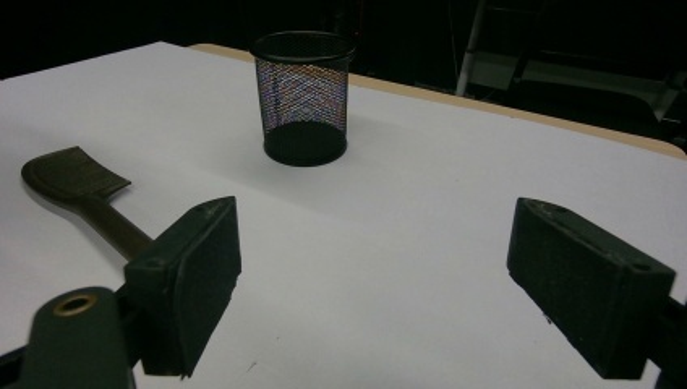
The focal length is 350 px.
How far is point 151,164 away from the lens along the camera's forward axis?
0.319 m

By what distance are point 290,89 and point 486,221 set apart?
185 mm

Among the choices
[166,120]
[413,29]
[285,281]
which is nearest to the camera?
[285,281]

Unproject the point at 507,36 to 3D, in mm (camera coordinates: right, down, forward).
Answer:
(707, -673, 1498)

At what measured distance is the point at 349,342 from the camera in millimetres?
190

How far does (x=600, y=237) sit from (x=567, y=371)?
0.151 metres

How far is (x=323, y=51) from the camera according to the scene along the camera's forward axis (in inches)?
12.06

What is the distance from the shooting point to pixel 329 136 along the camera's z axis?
1.041 ft

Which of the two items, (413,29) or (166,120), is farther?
(413,29)

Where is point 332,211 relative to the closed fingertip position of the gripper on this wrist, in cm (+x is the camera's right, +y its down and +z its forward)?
(-1.6, 0.7, 16.3)

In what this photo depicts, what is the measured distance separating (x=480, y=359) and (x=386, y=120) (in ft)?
0.919

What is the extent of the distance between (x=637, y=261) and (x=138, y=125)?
424mm

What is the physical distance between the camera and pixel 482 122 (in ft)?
1.342

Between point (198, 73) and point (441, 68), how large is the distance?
1661mm

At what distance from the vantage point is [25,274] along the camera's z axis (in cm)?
21.8

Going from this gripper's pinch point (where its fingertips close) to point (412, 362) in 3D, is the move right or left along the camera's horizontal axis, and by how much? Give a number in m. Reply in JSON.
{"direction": "right", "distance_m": 0.027}

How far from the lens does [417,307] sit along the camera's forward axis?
20.9 cm

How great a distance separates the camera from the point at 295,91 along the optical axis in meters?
0.281

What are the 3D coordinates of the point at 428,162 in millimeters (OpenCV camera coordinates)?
(82, -30, 337)

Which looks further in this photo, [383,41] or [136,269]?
[383,41]

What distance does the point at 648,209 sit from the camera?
290 mm

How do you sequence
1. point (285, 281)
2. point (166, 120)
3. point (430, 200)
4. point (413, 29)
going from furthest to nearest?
point (413, 29) > point (166, 120) > point (430, 200) > point (285, 281)

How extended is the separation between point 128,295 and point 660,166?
45.4cm

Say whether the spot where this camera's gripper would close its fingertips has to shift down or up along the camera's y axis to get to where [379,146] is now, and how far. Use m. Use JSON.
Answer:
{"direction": "up", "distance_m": 0.054}

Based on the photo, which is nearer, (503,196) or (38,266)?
(38,266)

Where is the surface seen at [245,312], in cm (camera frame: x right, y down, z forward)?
(-5.6, 6.8, 20.3)

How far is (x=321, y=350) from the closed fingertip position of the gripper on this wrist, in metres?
0.108
